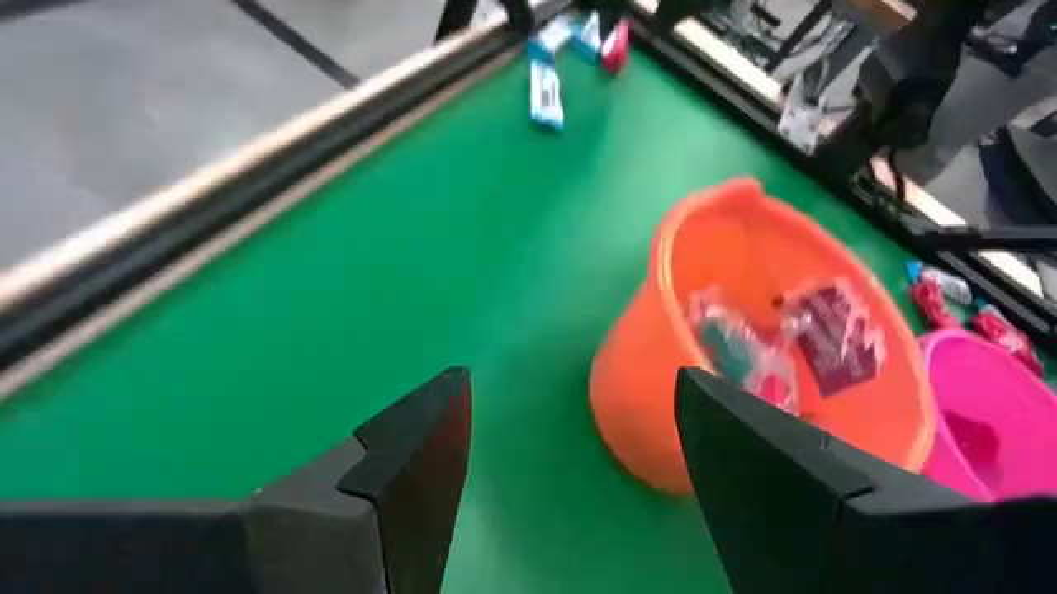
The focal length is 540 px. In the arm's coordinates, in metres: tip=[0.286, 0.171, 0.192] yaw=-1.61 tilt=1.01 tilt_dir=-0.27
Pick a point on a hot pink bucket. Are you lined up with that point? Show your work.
Hot pink bucket: pixel (993, 456)
Spot straight below the gripper: (414, 565)
Gap right in the picture ≈ 0.387 m
Gap up in the picture ≈ 0.080 m
Picture right, in the arm's axes = (cos(yaw), sin(yaw)) = (cos(-1.61), sin(-1.61)) = (-0.039, -0.999)
Picture up, in the arm's axes = (-sin(yaw), cos(yaw)) = (0.999, -0.039)
Move = gap right × picture right + gap up × picture up = 0.387 × (-0.039, -0.999) + 0.080 × (0.999, -0.039) = (0.065, -0.390) m
Goal = tip + move = (0.286, 0.171) + (0.065, -0.390) = (0.351, -0.219) m
Length of the move = √(0.065² + (-0.390)²) = 0.395 m
Lined up (within 0.02 m)? 0.395 ≥ 0.02, so no
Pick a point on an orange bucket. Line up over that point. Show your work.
Orange bucket: pixel (735, 245)
Spot straight below the gripper: (414, 565)
Gap right in the picture ≈ 0.155 m
Gap up in the picture ≈ 0.169 m
Picture right, in the arm's axes = (cos(yaw), sin(yaw)) = (cos(-1.61), sin(-1.61)) = (-0.039, -0.999)
Picture up, in the arm's axes = (-sin(yaw), cos(yaw)) = (0.999, -0.039)
Move = gap right × picture right + gap up × picture up = 0.155 × (-0.039, -0.999) + 0.169 × (0.999, -0.039) = (0.163, -0.161) m
Goal = tip + move = (0.286, 0.171) + (0.163, -0.161) = (0.449, 0.010) m
Length of the move = √(0.163² + (-0.161)²) = 0.229 m
Lined up already (within 0.02 m)? 0.229 ≥ 0.02, so no
